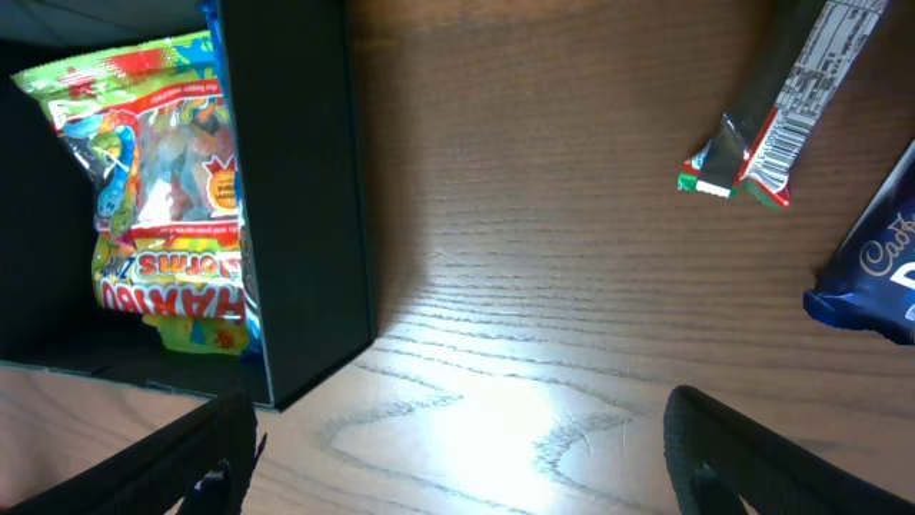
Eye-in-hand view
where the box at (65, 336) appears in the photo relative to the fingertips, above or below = above
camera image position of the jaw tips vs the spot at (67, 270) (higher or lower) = lower
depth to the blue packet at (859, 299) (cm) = 16
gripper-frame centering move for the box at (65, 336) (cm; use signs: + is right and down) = (-24, 9)
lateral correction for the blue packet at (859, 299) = right
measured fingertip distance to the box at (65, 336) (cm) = 30
